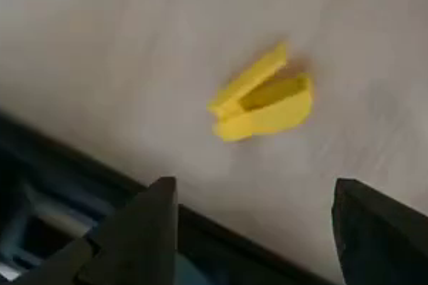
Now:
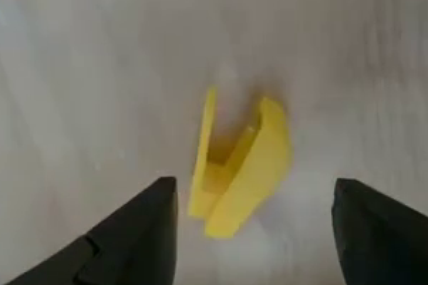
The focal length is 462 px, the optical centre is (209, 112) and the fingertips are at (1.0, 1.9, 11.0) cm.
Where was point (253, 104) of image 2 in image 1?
[297, 69]
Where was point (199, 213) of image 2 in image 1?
[222, 111]
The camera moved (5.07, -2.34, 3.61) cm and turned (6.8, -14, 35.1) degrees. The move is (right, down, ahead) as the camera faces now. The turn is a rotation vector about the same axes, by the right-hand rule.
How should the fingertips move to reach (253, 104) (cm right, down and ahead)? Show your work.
Same point in image 1: (297, 69)
Lens distortion: small
Without the rotation = (297, 69) rotated by (-6.8, 14, -35.1) degrees = (385, 39)
Shift in x = 385 - 253 = 132 px
Pixels from centre = 385 - 209 = 176 px
Depth = (focal length * move right - pixels from centre * move ahead) / shift = (462 * 5.07 - 176 * 3.61) / 132 = (2342.34 - 635.36) / 132 = 1706.98 / 132 = 12.9 cm
Right of the camera = (x - centre x) * depth / focal length = (253 - 209) * 12.9 / 462 = 1.2 cm
Down from the camera = (y - centre y) * depth / focal length = (104 - 112) * 12.9 / 462 = -0.2 cm
Offset = (right, down, depth) - fingertips = (1.2, -0.2, 12.9) - (1.0, 1.9, 11.0) = (0.2, -2.1, 1.9) cm
Between the fingers? no
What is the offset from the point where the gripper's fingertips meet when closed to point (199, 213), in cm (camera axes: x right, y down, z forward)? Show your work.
Same point in image 1: (222, 111)
Lens distortion: small
Without the rotation = (222, 111) rotated by (-6.8, 14, -35.1) degrees = (345, 122)
Shift in x = 345 - 199 = 146 px
Pixels from centre = 345 - 209 = 136 px
Depth = (focal length * move right - pixels from centre * move ahead) / shift = (462 * 5.07 - 136 * 3.61) / 146 = (2342.34 - 490.96) / 146 = 1851.38 / 146 = 12.7 cm
Right of the camera = (x - centre x) * depth / focal length = (199 - 209) * 12.7 / 462 = -0.3 cm
Down from the camera = (y - centre y) * depth / focal length = (213 - 112) * 12.7 / 462 = 2.8 cm
Offset = (right, down, depth) - fingertips = (-0.3, 2.8, 12.7) - (1.0, 1.9, 11.0) = (-1.3, 0.9, 1.7) cm
Between the fingers? maybe
